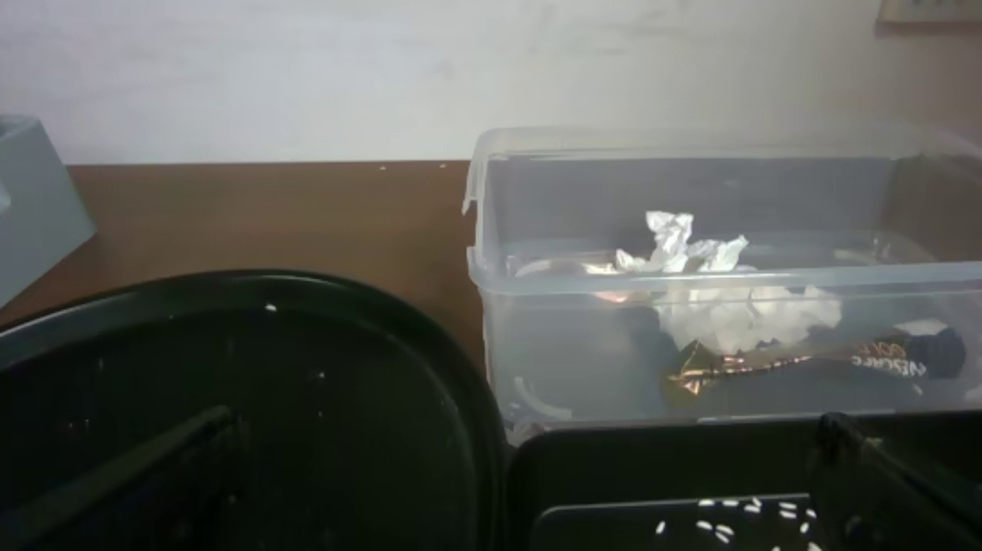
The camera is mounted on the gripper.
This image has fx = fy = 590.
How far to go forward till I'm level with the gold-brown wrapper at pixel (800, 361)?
162 mm

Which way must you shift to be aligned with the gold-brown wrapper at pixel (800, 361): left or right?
right

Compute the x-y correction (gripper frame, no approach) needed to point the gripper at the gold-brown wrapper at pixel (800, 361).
135 mm to the right / 108 mm down

